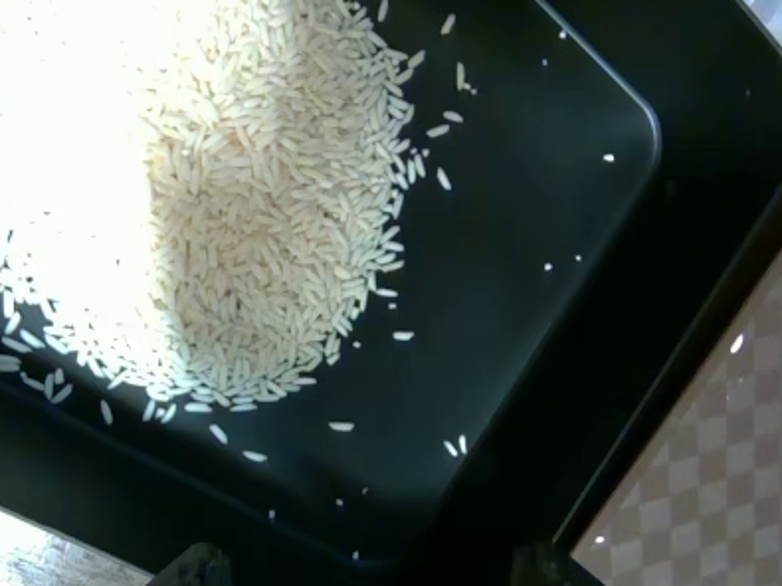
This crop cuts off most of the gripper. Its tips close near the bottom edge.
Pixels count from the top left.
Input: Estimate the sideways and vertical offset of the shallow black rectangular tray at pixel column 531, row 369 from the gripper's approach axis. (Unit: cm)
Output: The gripper should go 5.2 centimeters right and 2.2 centimeters down.
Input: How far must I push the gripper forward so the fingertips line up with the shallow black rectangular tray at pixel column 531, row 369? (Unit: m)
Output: 0.107 meters in the pointing direction.
